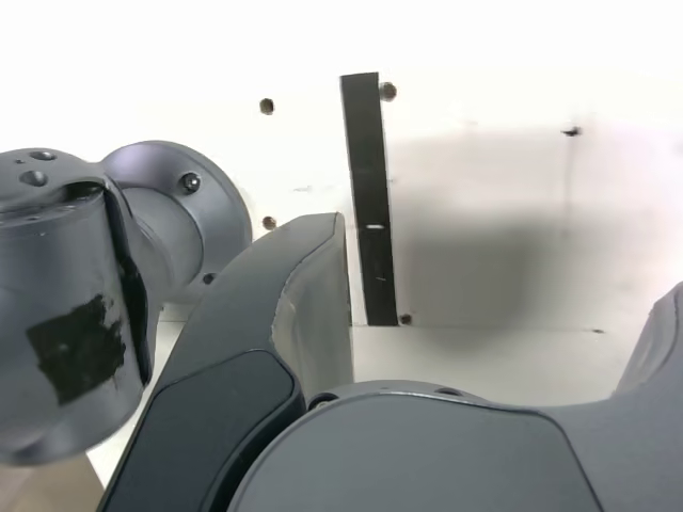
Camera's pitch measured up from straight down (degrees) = 28
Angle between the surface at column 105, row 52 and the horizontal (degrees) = 0
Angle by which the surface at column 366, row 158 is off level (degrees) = 0
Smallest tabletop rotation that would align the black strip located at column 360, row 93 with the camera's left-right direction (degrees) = 83
